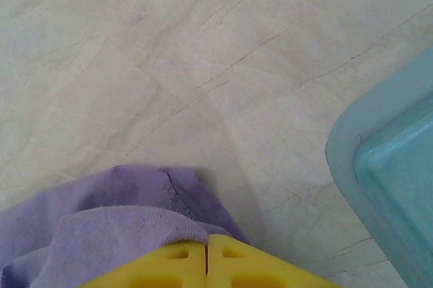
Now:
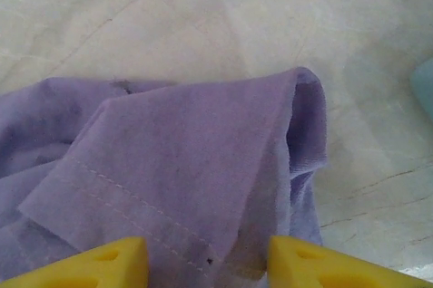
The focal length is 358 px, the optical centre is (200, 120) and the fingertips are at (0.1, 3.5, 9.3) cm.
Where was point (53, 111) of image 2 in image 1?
[119, 188]
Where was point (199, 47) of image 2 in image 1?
[218, 144]
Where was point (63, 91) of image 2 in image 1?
[127, 174]
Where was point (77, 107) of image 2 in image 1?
[136, 185]
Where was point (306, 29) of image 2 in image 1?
[290, 130]
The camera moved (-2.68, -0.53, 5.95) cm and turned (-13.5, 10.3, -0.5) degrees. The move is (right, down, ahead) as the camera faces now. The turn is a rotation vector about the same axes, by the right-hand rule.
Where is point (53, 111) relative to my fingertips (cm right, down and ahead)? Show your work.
In image 1: (119, 188)
Lens distortion: small
Without the rotation = (119, 188) rotated by (13.5, -10.3, 0.5) degrees = (49, 103)
Disparity in y = 103 - 111 = -8 px, too small to triangulate
Estimated depth ≈ 15.6 cm
Right of the camera = (x - centre x) * depth / focal length = (53 - 200) * 15.6 / 358 = -6.4 cm
Down from the camera = (y - centre y) * depth / focal length = (111 - 120) * 15.6 / 358 = -0.4 cm
From the fingertips = (right, down, depth) - fingertips = (-6.4, -0.4, 15.6) - (0.1, 3.5, 9.3) = (-6.5, -3.9, 6.3) cm
If I closed now, would that point be between the fingertips? no
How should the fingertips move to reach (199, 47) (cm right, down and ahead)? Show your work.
In image 1: (218, 144)
Lens distortion: small
Without the rotation = (218, 144) rotated by (13.5, -10.3, 0.5) degrees = (153, 59)
Disparity in x = 153 - 199 = -46 px
Pixels from centre = 153 - 200 = -47 px
Depth = (focal length * move right - pixels from centre * move ahead) / disparity = (358 * (-2.68) - (-47) * 5.95) / (-46) = (-959.44 - (-279.65)) / (-46) = -679.79 / (-46) = 14.8 cm
Right of the camera = (x - centre x) * depth / focal length = (199 - 200) * 14.8 / 358 = 0.0 cm
Down from the camera = (y - centre y) * depth / focal length = (47 - 120) * 14.8 / 358 = -3.0 cm
From the fingertips = (right, down, depth) - fingertips = (0.0, -3.0, 14.8) - (0.1, 3.5, 9.3) = (-0.1, -6.5, 5.5) cm
If I closed now, would that point be between the fingertips? no
